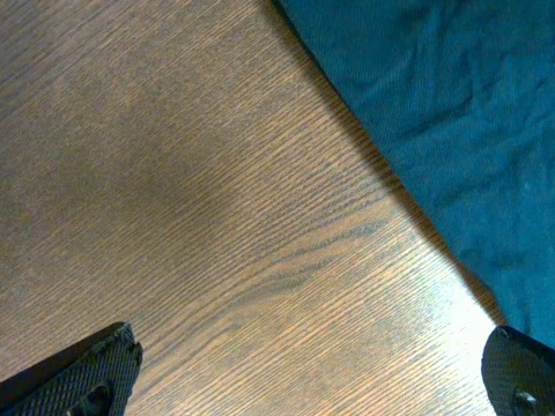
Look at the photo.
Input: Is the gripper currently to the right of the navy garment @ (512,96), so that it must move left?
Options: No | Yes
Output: No
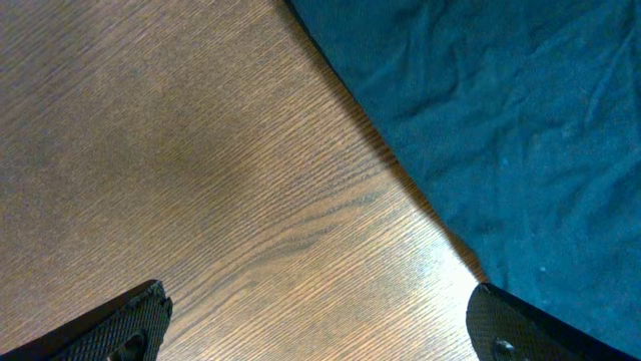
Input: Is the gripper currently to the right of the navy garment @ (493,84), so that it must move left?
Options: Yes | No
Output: No
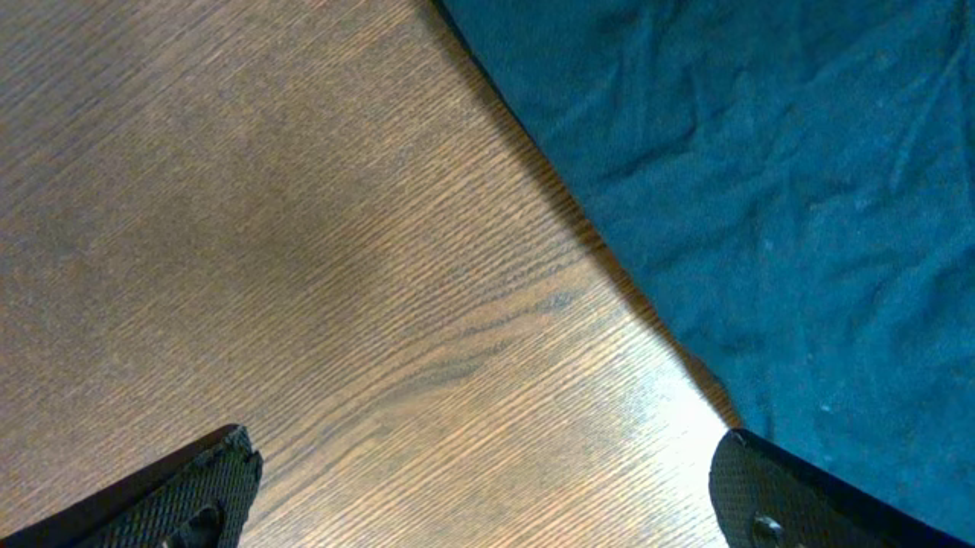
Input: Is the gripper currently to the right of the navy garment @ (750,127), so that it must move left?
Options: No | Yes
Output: No
